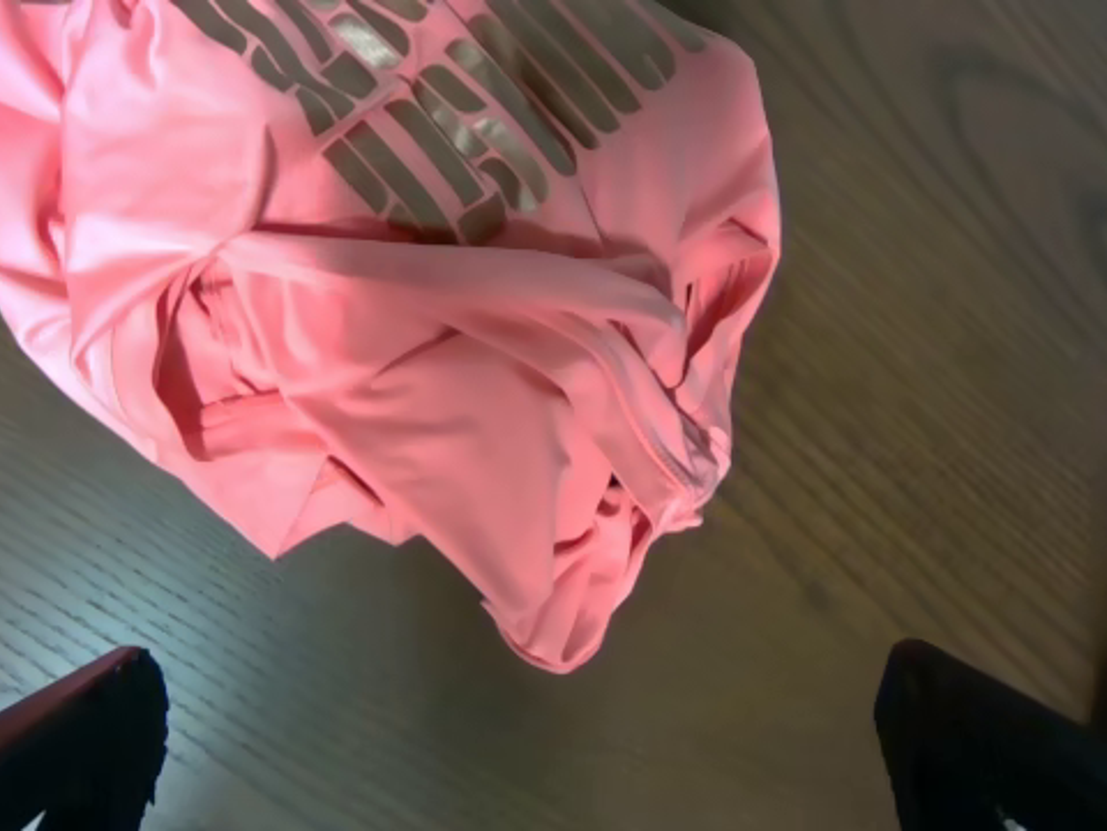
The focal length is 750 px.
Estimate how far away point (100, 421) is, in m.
0.255
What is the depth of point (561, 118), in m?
0.268
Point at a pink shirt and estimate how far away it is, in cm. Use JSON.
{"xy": [374, 234], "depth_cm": 25.1}
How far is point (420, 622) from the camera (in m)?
0.299
